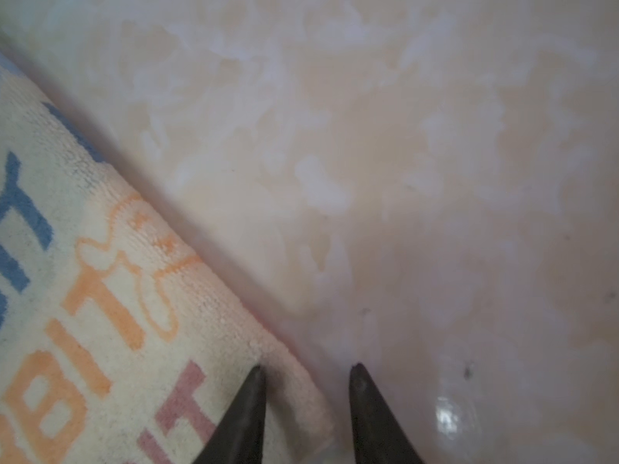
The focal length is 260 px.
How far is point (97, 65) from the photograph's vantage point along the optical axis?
0.12m

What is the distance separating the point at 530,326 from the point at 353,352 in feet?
0.20

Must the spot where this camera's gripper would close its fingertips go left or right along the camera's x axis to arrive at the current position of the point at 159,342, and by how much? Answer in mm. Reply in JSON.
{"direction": "left", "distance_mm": 57}

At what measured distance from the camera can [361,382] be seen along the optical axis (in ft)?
0.27

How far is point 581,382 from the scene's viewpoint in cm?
8.4

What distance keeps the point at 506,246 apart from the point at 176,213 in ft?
0.42

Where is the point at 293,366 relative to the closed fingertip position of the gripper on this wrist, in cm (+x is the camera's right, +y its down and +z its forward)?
(-0.3, -0.5, 0.1)

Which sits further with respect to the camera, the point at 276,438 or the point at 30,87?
the point at 30,87

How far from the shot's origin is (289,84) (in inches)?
4.17

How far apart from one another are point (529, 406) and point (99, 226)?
171 mm

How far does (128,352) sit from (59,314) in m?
0.04

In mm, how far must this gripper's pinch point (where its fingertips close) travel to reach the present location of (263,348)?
18

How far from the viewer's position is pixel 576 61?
87 millimetres

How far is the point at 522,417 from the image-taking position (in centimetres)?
8.7

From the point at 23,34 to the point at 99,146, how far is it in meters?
0.08

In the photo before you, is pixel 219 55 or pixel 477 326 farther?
pixel 219 55

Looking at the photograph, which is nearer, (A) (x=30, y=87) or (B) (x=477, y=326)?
(B) (x=477, y=326)

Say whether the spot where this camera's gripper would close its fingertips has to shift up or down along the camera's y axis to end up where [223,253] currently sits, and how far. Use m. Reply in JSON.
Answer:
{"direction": "up", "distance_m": 0.042}

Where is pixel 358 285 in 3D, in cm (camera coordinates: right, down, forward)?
(1.8, 1.9, 9.8)

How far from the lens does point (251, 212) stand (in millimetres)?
107

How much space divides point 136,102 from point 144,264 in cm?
7.2

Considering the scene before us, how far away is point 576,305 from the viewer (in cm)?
8.5

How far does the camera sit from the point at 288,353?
98 millimetres

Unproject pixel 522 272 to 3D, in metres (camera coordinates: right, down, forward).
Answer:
(0.072, 0.013, 0.088)

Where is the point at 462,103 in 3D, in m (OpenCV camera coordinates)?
(0.055, -0.043, 0.093)
